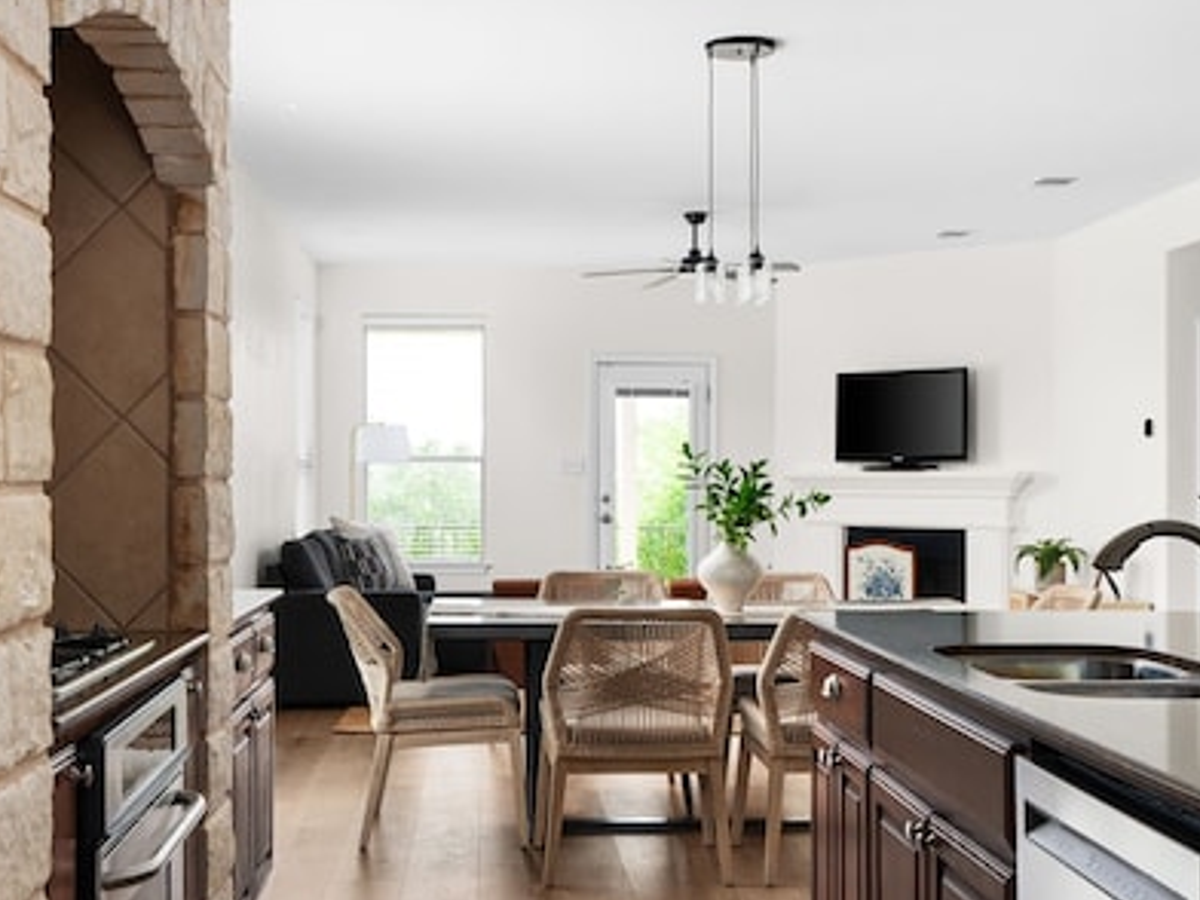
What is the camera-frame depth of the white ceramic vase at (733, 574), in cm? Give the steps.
Edge pixels: (751, 552), (707, 602)
True size parallel to the image plane ≈ 22.7 cm
Size in pixels = √((751 − 707)² + (602 − 552)²) = 67 px
Focal length ≈ 1760 px
Depth = focal length × true size / size in pixels = 1760 × 22.7 / 67 = 596.3 cm
